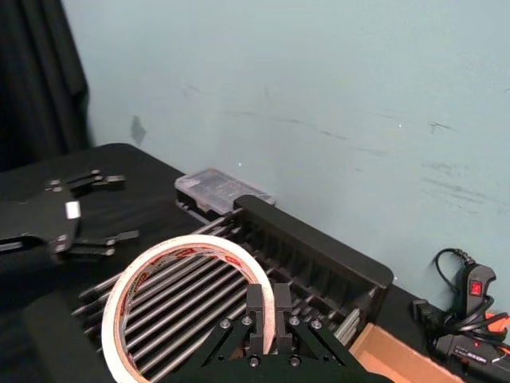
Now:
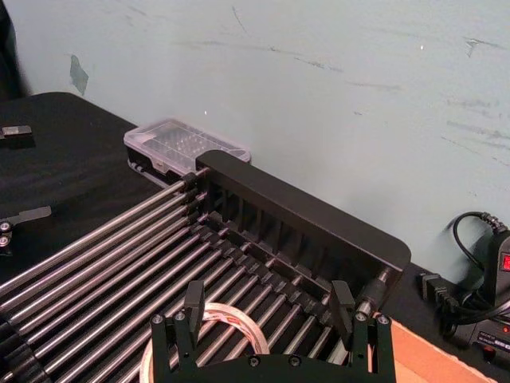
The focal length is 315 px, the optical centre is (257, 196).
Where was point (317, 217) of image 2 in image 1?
[324, 247]
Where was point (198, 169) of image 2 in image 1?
[234, 209]
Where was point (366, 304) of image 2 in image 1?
[356, 310]
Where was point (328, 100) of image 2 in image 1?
[336, 159]
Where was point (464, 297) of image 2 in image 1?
[445, 318]
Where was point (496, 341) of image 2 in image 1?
[468, 353]
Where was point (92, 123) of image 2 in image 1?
[147, 169]
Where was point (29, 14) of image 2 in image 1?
[106, 85]
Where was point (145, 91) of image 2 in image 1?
[192, 145]
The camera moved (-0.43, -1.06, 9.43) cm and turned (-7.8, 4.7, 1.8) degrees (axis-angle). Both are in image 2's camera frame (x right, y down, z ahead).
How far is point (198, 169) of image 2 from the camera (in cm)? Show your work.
Same point in image 1: (234, 209)
Lens distortion: small
With the camera's turn undone = (234, 209) rotated by (7.8, -4.7, -1.8) degrees = (207, 167)
Shift in x = 207 − 198 = 9 px, too small to triangulate
Estimated depth ≈ 32.5 cm
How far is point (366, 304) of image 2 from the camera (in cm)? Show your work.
Same point in image 1: (356, 310)
Lens distortion: small
With the camera's turn undone = (356, 310) rotated by (7.8, -4.7, -1.8) degrees = (328, 259)
Shift in y = 259 − 304 = -45 px
Pixels from centre = 259 − 196 = 63 px
Depth = (focal length × move down − pixels from centre × move ahead) ÷ shift = (315 × (-1.06) − 63 × 9.43) ÷ (-45) = (-333.9 − 594.09) ÷ (-45) = -927.99 ÷ (-45) = 20.6 cm
